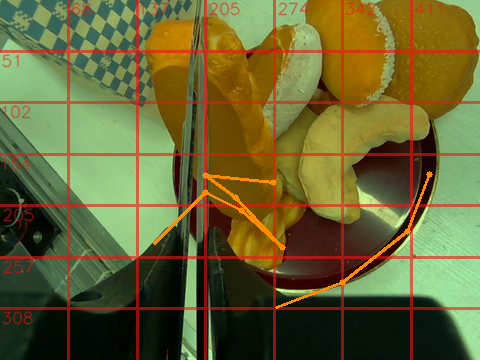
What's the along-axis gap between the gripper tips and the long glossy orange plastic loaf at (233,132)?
9.5 centimetres
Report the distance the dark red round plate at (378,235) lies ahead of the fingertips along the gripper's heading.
11.9 centimetres
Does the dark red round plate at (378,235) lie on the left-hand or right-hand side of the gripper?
right
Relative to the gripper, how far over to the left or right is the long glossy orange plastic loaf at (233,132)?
2.3 centimetres to the right
